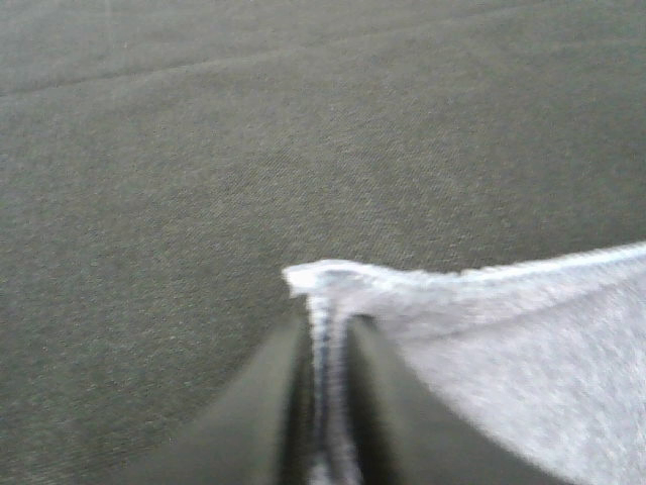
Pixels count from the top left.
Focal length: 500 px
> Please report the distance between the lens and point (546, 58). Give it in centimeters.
37.9 cm
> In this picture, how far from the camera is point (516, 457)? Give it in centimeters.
6.6 cm
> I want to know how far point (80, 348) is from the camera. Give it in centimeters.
21.4 cm
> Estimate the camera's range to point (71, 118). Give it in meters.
0.345 m
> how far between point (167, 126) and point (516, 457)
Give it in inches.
12.3 in
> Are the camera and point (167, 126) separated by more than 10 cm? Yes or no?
yes
